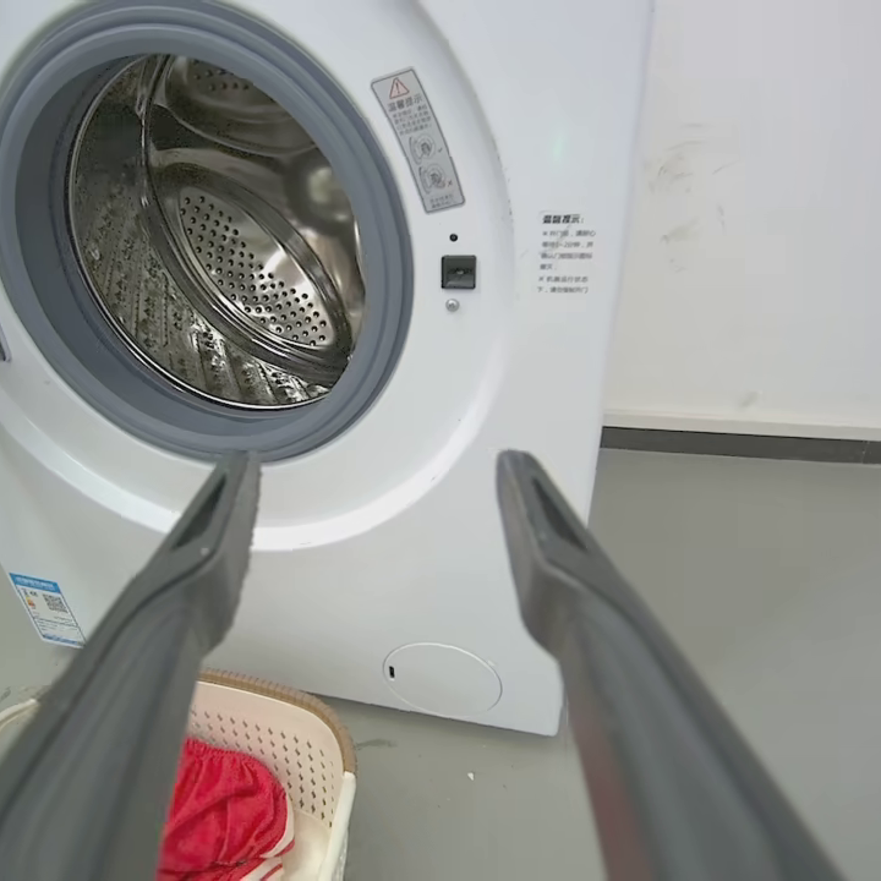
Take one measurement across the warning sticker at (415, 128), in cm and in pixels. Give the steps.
True size ≈ 8.2 cm
Edges: (392, 75), (449, 207)
Apparent size = √((449 - 392)² + (207 - 75)²) = 144 px
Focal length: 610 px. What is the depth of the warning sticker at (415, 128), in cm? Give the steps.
Distance from the camera = focal length · true size / apparent size = 610 · 8.2 / 144 = 34.7 cm
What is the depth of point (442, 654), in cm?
57.8
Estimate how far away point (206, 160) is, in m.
0.798
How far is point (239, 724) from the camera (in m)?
0.564
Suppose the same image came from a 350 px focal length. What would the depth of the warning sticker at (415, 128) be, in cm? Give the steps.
Distance from the camera = focal length · true size / apparent size = 350 · 8.2 / 144 = 19.9 cm
